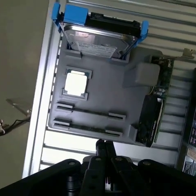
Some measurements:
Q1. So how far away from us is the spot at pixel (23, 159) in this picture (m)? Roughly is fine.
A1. About 1.22 meters

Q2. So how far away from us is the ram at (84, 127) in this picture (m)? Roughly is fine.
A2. About 0.34 meters

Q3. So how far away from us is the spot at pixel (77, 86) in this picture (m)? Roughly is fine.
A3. About 0.33 meters

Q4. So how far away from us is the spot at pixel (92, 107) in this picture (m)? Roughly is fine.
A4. About 0.34 meters

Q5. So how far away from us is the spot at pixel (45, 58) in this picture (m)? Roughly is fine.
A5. About 0.35 meters

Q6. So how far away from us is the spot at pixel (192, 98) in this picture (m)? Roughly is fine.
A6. About 0.35 meters

